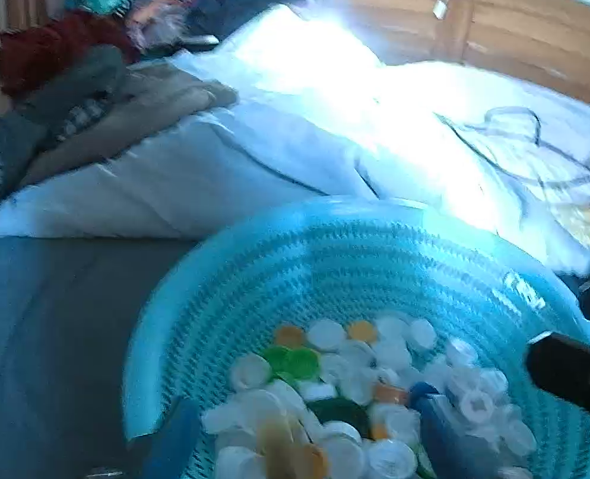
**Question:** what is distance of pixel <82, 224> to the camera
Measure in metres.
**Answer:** 0.510 metres

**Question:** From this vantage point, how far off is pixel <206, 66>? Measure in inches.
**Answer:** 42.6 inches

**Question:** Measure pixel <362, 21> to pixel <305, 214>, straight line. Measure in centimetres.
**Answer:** 130.2 centimetres

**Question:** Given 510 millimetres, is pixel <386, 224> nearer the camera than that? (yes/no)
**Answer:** yes

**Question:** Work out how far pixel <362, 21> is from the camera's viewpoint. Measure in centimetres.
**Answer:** 127.5 centimetres

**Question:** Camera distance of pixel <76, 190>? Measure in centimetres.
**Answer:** 54.8 centimetres

